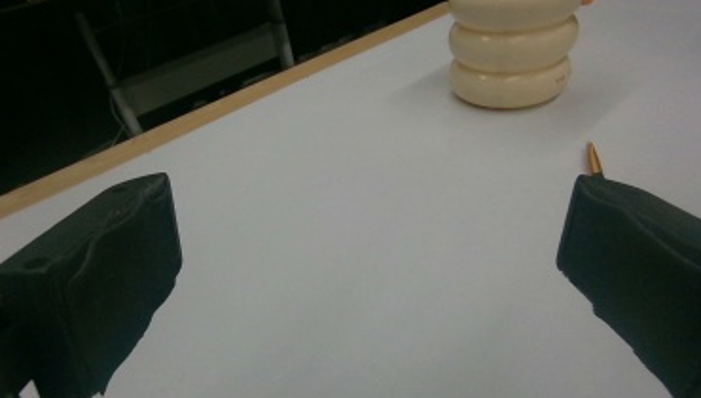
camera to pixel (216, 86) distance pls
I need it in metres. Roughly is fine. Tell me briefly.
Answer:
Pixel (216, 86) appears at a camera distance of 1.88 metres.
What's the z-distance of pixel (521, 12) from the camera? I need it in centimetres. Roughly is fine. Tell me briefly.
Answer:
From the viewpoint of this photo, pixel (521, 12) is 31 centimetres away.
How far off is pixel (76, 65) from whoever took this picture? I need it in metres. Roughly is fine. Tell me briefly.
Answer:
The range from the camera to pixel (76, 65) is 1.42 metres.
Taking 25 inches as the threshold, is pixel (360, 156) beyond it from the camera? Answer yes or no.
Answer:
no
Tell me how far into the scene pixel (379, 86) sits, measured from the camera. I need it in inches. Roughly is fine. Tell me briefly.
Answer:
Seen from the camera, pixel (379, 86) lies at a depth of 18 inches.
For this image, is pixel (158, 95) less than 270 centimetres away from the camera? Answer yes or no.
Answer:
yes
